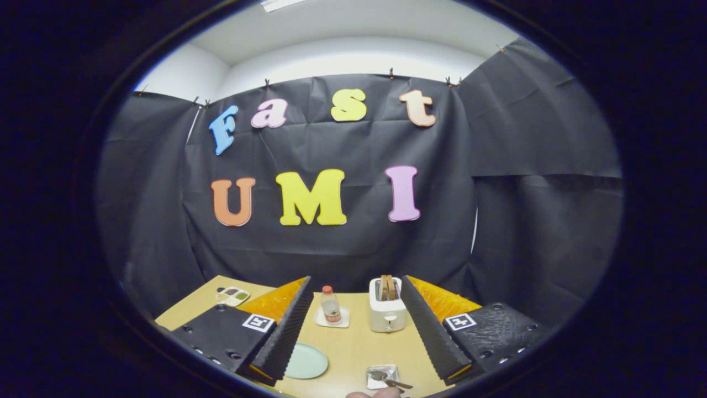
Which of these is closer to the viewer: the point at 489,255 or the point at 418,145?
the point at 489,255
How far away does the point at 334,207 sit from the point where this was shot? Report lengths in cm.
84.9 centimeters
what is distance between the point at 489,255 and the point at 254,215
Report lengths in cm.
121.0 centimeters
Please verify whether the lens is less than 40 centimeters from the point at 398,105. Write 1 for yes and 0 for no.
0
camera to the point at 419,174 distance pls
Report lengths in cm.
83.5 centimeters
So how far away from us is the point at 440,271 in this picture? Report lengths in cm.
81.7 centimeters
What's the distance from my viewpoint to the point at 254,215? Report lengths in cm.
82.2 centimeters
